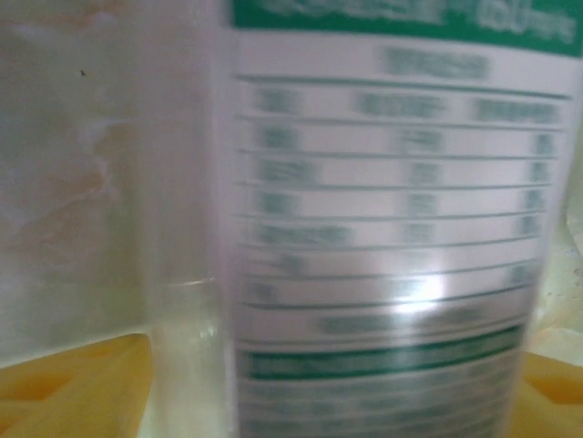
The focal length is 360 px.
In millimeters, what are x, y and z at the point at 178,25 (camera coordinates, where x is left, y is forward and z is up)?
(26, 82, 45)

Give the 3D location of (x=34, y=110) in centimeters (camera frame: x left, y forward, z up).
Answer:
(5.9, 8.2, 2.5)

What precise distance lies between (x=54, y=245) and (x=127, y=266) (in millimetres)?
19

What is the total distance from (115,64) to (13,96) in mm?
24

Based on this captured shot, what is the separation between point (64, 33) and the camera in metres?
0.078

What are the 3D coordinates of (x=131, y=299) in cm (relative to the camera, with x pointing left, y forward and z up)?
(4.6, 10.2, -2.3)

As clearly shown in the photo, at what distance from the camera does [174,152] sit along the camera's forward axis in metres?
0.092

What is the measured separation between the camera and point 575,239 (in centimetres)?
13.1

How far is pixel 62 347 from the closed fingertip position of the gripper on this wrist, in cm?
6.8

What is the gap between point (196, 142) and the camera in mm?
91

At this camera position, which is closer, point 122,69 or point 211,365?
point 122,69

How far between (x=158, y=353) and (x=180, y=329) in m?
0.010

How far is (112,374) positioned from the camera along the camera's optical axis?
0.073 meters

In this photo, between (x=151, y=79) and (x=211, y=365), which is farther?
(x=211, y=365)

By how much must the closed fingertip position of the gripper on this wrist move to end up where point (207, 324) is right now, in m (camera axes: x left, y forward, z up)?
(0.027, 0.014, -0.002)

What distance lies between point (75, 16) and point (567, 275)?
0.177 meters

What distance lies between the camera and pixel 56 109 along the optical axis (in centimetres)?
8.3

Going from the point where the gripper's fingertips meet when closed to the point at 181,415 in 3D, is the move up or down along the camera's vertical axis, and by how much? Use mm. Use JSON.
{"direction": "down", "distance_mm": 35}

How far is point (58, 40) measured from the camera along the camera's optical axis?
0.078m

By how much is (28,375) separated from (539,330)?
6.70 inches

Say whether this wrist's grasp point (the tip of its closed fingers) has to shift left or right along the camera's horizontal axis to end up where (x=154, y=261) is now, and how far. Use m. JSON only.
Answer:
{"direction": "left", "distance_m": 0.039}

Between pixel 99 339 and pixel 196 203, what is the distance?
51 mm

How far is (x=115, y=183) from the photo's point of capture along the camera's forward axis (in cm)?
9.1

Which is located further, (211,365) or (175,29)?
(211,365)

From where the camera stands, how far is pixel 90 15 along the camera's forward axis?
0.256 ft
